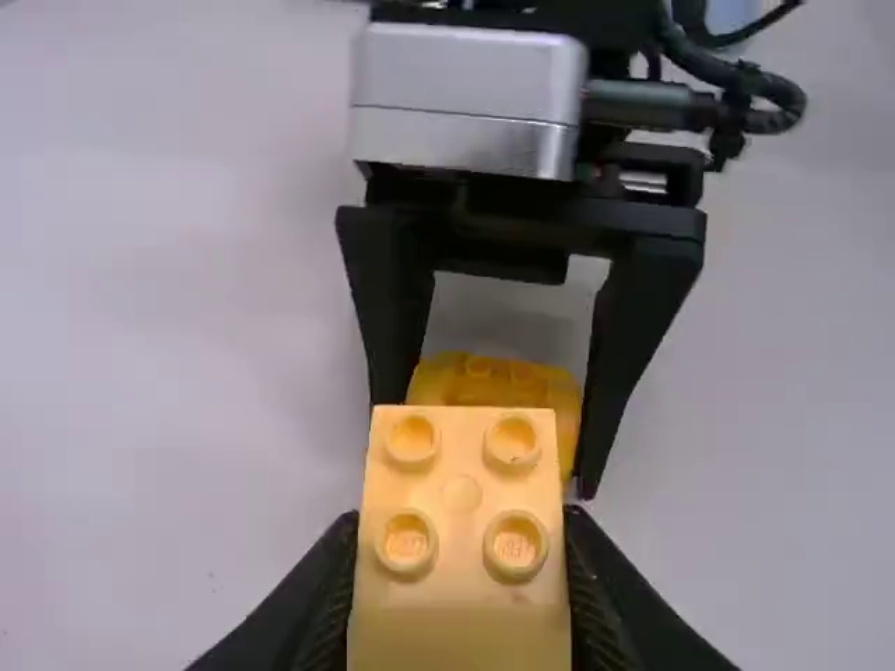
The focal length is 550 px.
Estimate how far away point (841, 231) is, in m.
0.277
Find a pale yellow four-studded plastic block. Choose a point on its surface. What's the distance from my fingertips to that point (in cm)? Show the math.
Where the fingertips would meet: pixel (462, 538), depth ≈ 9.5 cm
Pale yellow four-studded plastic block: pixel (462, 482), depth ≈ 8.7 cm
Ahead = object depth − fingertip depth = 8.7 − 9.5 = -0.8 cm
Right of the fingertips ≈ 0.0 cm
Down from the fingertips ≈ -1.2 cm
Distance = √(ahead² + right² + down²) = √((-0.8)² + 0.0² + (-1.2)²) = 1.4 cm
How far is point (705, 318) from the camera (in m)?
0.239
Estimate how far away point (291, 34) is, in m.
0.382
